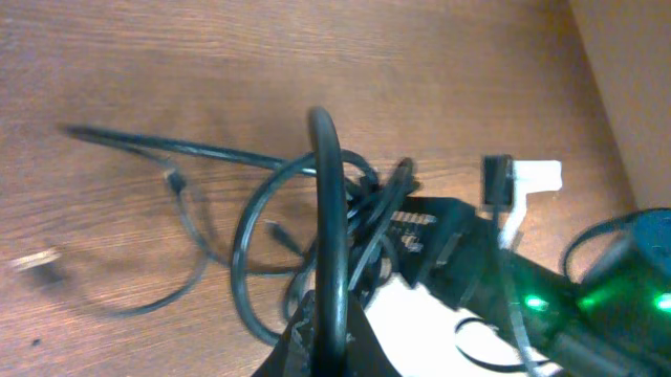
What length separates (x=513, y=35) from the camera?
0.648 m

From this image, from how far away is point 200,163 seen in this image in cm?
34.2

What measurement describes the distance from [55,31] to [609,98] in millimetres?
966

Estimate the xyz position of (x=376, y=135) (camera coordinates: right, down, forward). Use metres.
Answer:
(0.053, -0.071, 0.450)

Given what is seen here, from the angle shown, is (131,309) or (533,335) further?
(131,309)

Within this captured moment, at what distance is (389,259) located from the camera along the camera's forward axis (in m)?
0.241

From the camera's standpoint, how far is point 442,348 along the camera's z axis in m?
0.424

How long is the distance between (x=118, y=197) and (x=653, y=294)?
37.9 cm

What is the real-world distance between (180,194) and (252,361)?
17.5 centimetres

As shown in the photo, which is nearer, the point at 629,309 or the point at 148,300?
the point at 629,309

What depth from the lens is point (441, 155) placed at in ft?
1.622

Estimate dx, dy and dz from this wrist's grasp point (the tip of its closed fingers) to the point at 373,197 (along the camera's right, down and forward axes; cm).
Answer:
(2.9, -2.8, 16.2)

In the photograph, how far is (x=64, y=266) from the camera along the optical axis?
27.6 centimetres

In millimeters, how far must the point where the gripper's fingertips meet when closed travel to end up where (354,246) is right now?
139

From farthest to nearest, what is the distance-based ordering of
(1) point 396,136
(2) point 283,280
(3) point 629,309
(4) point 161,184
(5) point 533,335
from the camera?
(1) point 396,136, (2) point 283,280, (4) point 161,184, (5) point 533,335, (3) point 629,309

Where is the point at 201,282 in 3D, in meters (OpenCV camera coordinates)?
(-0.127, 0.087, 0.319)

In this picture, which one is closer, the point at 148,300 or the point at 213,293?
the point at 148,300

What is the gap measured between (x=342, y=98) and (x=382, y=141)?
0.076m

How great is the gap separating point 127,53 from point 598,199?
31.64 inches

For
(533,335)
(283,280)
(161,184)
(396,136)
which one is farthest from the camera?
(396,136)

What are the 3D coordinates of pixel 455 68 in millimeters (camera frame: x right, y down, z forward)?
(193, -197, 551)

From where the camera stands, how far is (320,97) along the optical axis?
422 millimetres

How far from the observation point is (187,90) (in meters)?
0.351

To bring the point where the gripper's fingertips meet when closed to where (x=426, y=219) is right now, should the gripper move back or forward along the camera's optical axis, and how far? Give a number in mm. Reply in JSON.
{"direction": "forward", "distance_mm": 136}

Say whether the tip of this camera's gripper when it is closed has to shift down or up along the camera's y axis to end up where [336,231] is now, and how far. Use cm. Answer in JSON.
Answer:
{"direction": "up", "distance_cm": 2.5}

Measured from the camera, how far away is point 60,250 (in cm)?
27.7

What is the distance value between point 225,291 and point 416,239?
0.199 meters
